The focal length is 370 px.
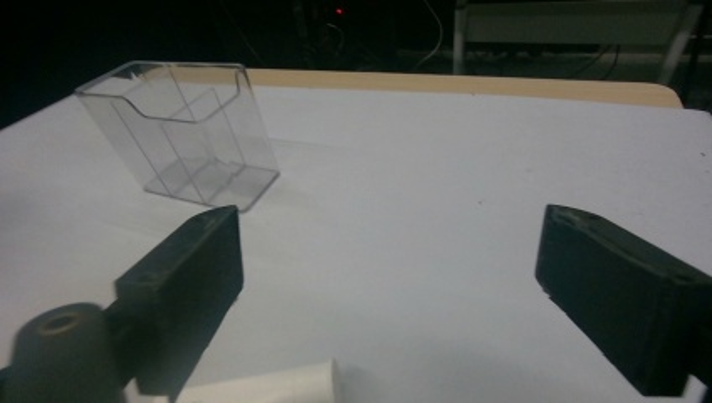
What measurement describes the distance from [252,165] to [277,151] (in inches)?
2.80

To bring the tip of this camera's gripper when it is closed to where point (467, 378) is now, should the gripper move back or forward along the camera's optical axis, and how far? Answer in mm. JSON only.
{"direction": "forward", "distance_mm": 69}

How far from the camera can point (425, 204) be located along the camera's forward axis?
27.9 centimetres

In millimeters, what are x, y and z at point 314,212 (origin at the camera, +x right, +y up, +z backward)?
(-32, -9, -289)

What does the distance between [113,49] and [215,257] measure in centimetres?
145.2

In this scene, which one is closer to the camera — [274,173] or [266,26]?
[274,173]

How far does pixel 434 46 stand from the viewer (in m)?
1.765

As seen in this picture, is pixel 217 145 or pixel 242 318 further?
pixel 217 145

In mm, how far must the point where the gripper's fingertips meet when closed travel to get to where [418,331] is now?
116

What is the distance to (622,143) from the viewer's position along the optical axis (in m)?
0.300

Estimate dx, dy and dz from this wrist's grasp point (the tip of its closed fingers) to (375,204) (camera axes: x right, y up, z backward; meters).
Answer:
(0.007, 0.004, -0.174)

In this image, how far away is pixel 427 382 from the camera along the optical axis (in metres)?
0.183

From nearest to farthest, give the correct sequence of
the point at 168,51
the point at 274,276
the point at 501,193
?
the point at 274,276 < the point at 501,193 < the point at 168,51

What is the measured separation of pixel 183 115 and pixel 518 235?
10.20 inches

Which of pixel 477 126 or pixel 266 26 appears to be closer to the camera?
pixel 477 126

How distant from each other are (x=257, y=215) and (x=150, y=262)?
9.27 inches

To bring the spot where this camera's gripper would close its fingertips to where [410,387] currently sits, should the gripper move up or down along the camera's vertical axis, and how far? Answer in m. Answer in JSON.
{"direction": "down", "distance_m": 0.087}

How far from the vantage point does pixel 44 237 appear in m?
0.313

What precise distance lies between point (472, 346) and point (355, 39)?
200.0 centimetres

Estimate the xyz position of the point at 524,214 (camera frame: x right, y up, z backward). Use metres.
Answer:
(0.120, -0.009, -0.257)

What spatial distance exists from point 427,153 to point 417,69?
5.382ft

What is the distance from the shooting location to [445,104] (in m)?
0.385

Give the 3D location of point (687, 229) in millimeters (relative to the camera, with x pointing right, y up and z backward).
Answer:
(210, -18, -229)

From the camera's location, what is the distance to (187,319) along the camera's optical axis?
0.212ft

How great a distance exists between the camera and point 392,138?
1.154 feet

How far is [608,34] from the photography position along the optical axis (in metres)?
1.333

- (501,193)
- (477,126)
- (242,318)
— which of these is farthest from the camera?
(477,126)
